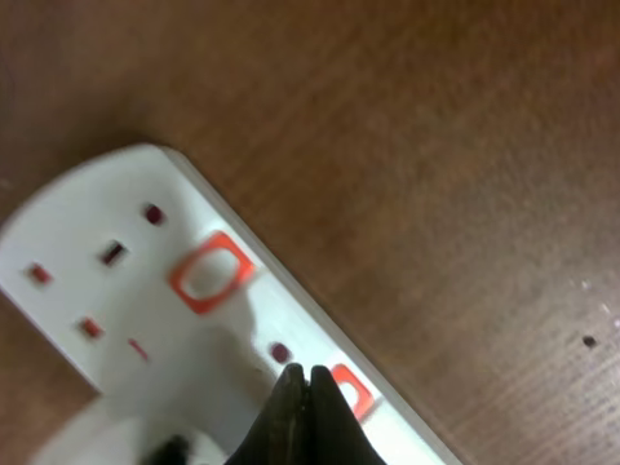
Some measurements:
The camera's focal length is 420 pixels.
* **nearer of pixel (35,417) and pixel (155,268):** Pixel (155,268).
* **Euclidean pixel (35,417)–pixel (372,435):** 13.2 centimetres.
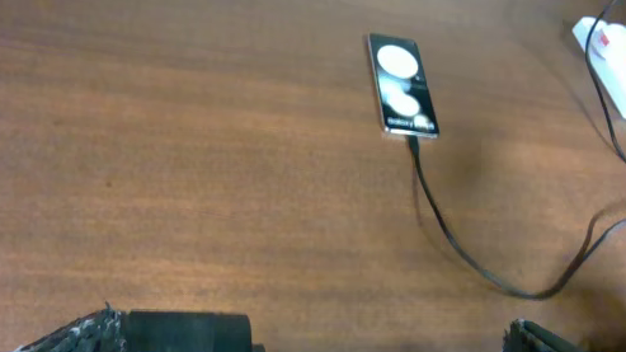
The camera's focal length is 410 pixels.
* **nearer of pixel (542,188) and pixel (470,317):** Pixel (470,317).
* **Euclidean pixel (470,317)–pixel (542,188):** 21.0 centimetres.
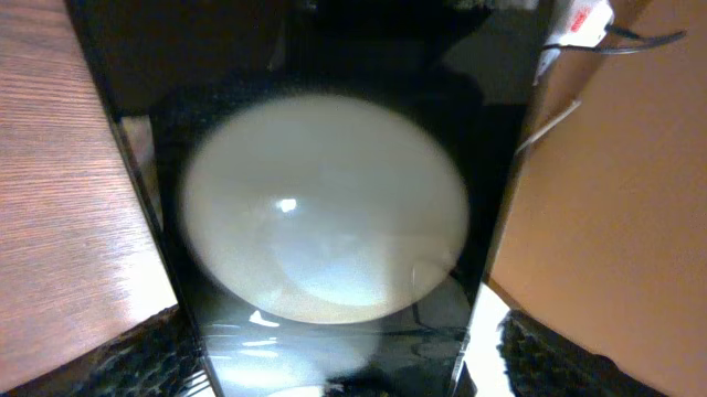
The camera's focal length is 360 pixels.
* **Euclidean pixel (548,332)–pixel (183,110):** 8.9 centimetres.
